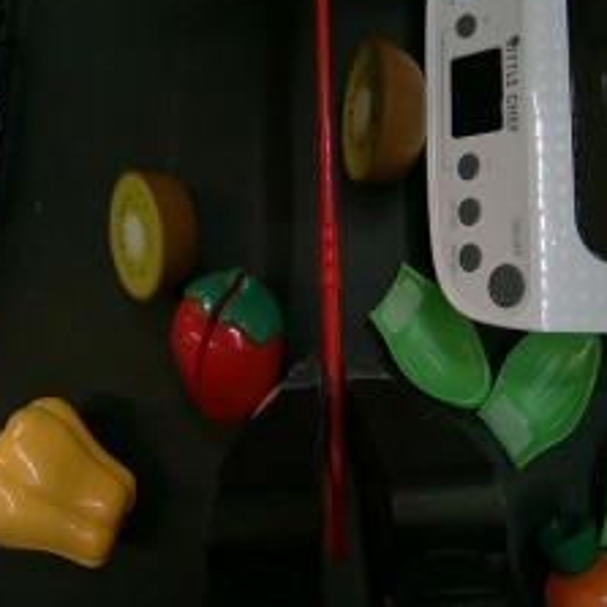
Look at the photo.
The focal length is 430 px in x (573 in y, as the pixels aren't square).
- For my depth test, please say which of pixel <55, 6> and pixel <504, 387> is the farther object.
- Pixel <55, 6>.
- In terms of distance from the camera, by what margin does pixel <55, 53> exceed pixel <499, 295>? Use inches.
- 3.1 in.
- Which sits further from the lens, pixel <458, 47> or pixel <314, 594>?
- Pixel <458, 47>.
- Estimate the camera's range to pixel <534, 502>. Use inches.
- 6.7 in.
- Kindly provide the distance between pixel <55, 53> and pixel <55, 6>. Use inches.
- 0.9 in.
- How far do you reckon pixel <504, 387> is from pixel <458, 47>? Use inches.
- 4.2 in.
